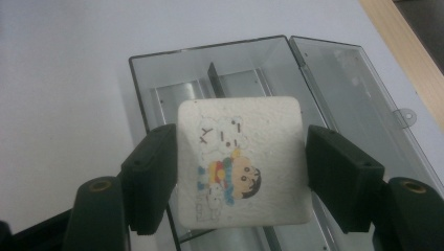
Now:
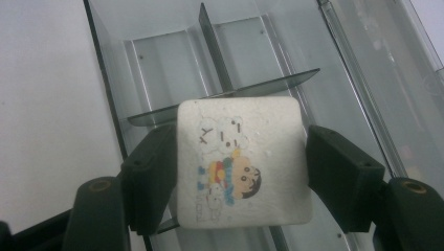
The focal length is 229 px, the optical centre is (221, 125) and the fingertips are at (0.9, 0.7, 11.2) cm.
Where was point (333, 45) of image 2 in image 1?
[310, 94]
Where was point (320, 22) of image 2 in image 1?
[300, 77]
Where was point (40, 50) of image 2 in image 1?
[82, 96]
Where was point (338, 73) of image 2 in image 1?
[315, 115]
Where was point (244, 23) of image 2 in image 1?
[242, 75]
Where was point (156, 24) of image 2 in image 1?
[174, 76]
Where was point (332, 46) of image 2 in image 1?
[309, 95]
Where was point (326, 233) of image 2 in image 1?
[313, 246]
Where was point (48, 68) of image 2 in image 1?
[88, 110]
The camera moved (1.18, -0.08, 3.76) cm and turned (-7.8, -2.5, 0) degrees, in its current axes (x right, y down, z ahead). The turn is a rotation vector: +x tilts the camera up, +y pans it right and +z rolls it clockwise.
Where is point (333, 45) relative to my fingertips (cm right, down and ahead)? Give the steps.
In image 1: (310, 94)
Lens distortion: small
With the camera's turn undone = (310, 94) rotated by (7.8, 2.5, 0) degrees = (324, 61)
Shift in y = 61 - 45 = 16 px
Pixels from centre = 61 - 125 = -64 px
Depth = (focal length · move down - pixels from centre · move ahead) / shift = (229 · (-0.08) - (-64) · 3.76) / 16 = (-18.32 - (-240.64)) / 16 = 222.32 / 16 = 13.9 cm
Right of the camera = (x - centre x) · depth / focal length = (333 - 221) · 13.9 / 229 = 6.8 cm
Down from the camera = (y - centre y) · depth / focal length = (45 - 125) · 13.9 / 229 = -4.9 cm
From the fingertips = (right, down, depth) - fingertips = (6.8, -4.9, 13.9) - (0.9, 0.7, 11.2) = (5.9, -5.6, 2.7) cm
Between the fingers? no
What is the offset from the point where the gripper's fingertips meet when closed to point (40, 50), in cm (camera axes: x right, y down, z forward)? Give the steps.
In image 1: (82, 96)
Lens distortion: small
With the camera's turn undone = (82, 96) rotated by (7.8, 2.5, 0) degrees = (92, 65)
Shift in x = 92 - 40 = 52 px
Pixels from centre = 92 - 221 = -129 px
Depth = (focal length · move right - pixels from centre · move ahead) / shift = (229 · 1.18 - (-129) · 3.76) / 52 = (270.22 - (-485.04)) / 52 = 755.26 / 52 = 14.5 cm
Right of the camera = (x - centre x) · depth / focal length = (40 - 221) · 14.5 / 229 = -11.5 cm
Down from the camera = (y - centre y) · depth / focal length = (50 - 125) · 14.5 / 229 = -4.7 cm
From the fingertips = (right, down, depth) - fingertips = (-11.5, -4.7, 14.5) - (0.9, 0.7, 11.2) = (-12.4, -5.4, 3.3) cm
Between the fingers? no
